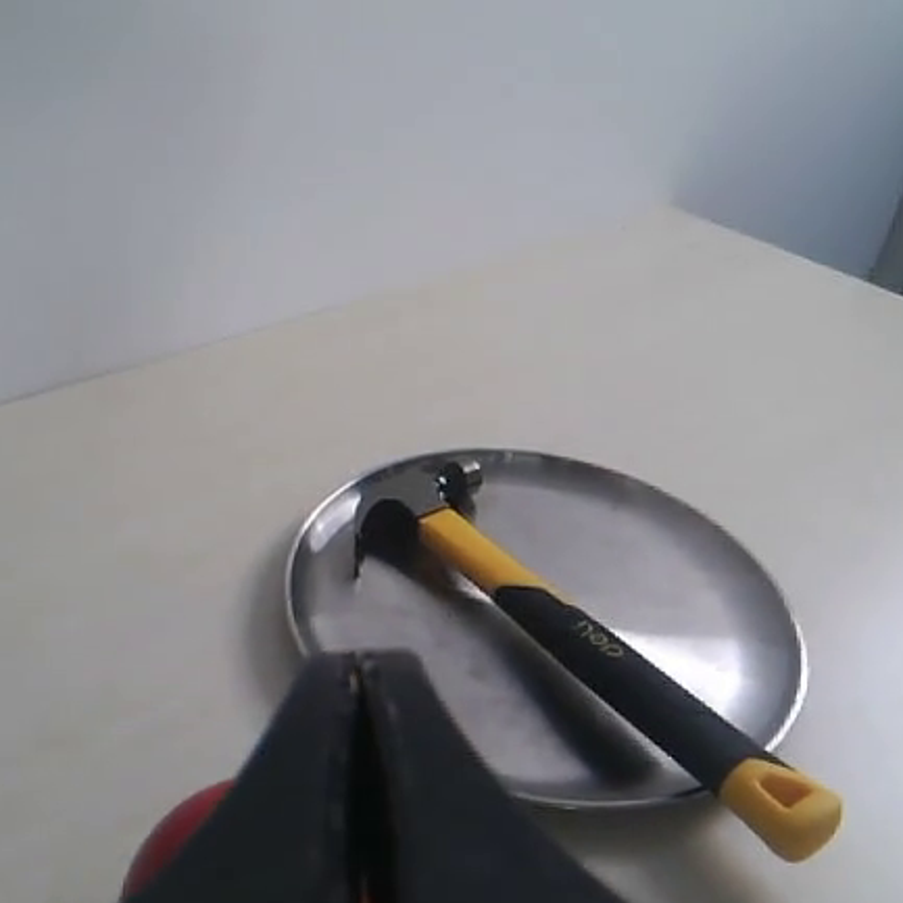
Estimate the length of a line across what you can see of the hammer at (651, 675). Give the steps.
Physical size ~ 27.1 cm
Edges: (369, 486), (839, 802)
Size in pixels = sqrt((839 - 369)**2 + (802 - 486)**2) = 566 px
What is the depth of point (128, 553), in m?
0.539
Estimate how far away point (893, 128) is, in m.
1.172
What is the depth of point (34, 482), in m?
0.583
